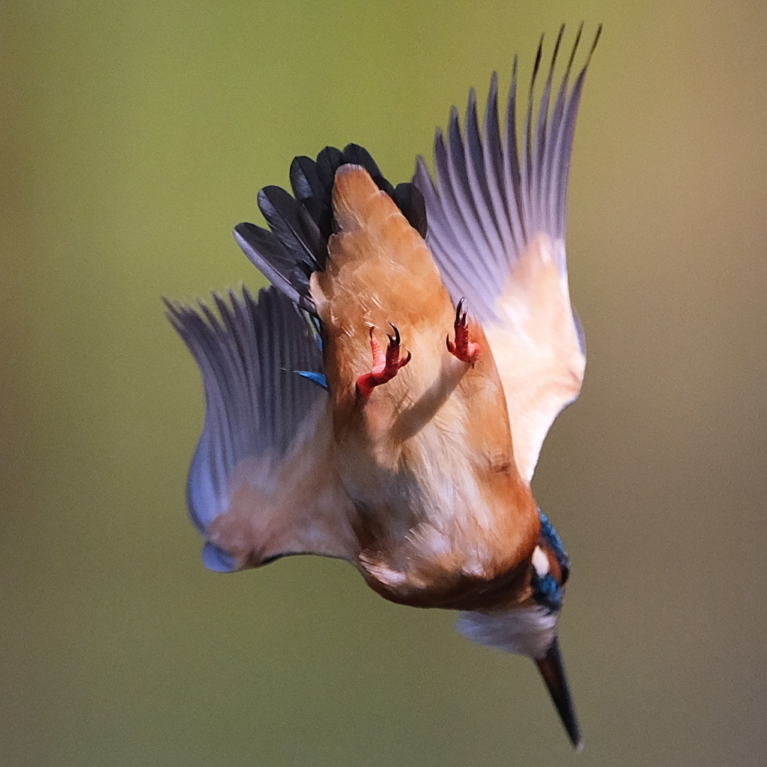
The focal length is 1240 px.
the bird at pixel <402, 374>, width
(Unit: cm) Answer in JSON. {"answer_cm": 9.3}
